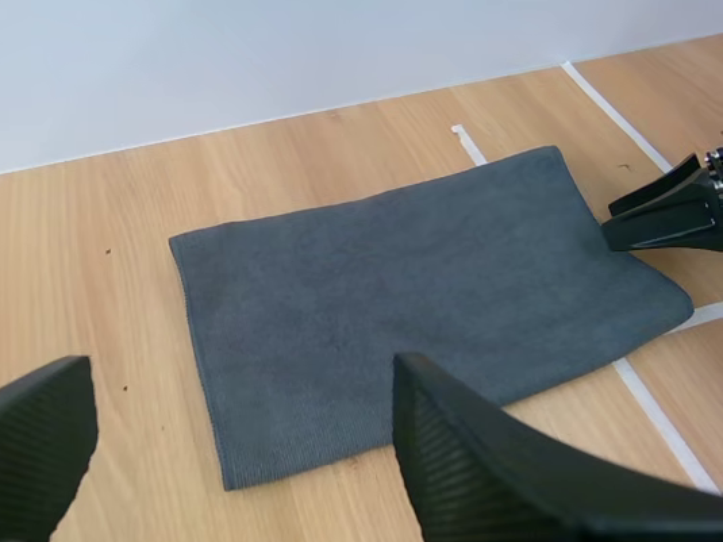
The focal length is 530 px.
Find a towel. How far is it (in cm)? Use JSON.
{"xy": [414, 296], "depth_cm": 39.3}
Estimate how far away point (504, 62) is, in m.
0.551
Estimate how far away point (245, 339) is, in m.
0.369
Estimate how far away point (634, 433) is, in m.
0.344
